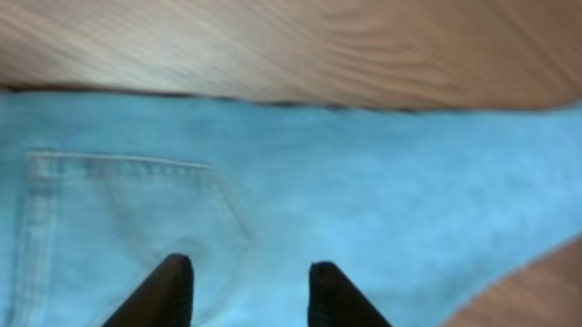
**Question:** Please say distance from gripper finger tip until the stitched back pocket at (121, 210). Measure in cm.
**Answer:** About 21 centimetres.

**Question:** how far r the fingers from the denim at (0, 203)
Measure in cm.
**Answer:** Around 22 centimetres, I'd say.

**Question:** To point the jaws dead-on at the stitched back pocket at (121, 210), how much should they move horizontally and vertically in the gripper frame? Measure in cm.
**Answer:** The gripper should go 8 centimetres left and 11 centimetres down.

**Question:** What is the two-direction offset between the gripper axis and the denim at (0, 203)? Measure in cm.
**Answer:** To center the denim at (0, 203) on the tool axis, the gripper moves 14 centimetres left and 9 centimetres down.

